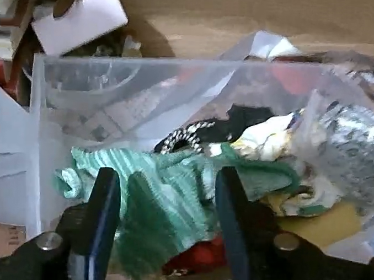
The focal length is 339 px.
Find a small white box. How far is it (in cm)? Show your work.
Location: (81, 16)
Edge pixels: (39, 42), (120, 2)
Apparent span = √((120 − 39)² + (42 − 2)²) = 90 px
Actual span ≈ 7.2 cm
Distance = focal length × actual span ÷ apparent span = 339 × 7.2 ÷ 90 = 27.1 cm
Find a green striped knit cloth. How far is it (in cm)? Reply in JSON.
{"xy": [164, 194], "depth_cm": 13.5}
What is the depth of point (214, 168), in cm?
15.1
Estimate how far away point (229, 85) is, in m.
0.271
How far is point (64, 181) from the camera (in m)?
0.152
